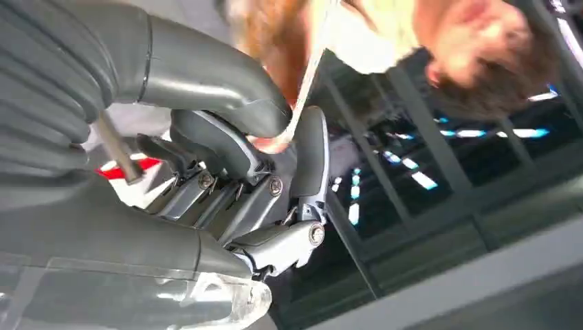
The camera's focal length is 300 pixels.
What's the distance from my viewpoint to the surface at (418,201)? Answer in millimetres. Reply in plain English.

From the lens, the surface at (418,201) is about 3187 mm away.

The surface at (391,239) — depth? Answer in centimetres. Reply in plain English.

The surface at (391,239) lies at roughly 326.9 cm from the camera.

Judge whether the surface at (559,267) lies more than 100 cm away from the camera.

Yes

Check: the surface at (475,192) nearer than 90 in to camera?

No

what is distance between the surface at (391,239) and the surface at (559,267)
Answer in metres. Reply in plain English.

The real-world distance between the surface at (391,239) and the surface at (559,267) is approximately 1.414 m.

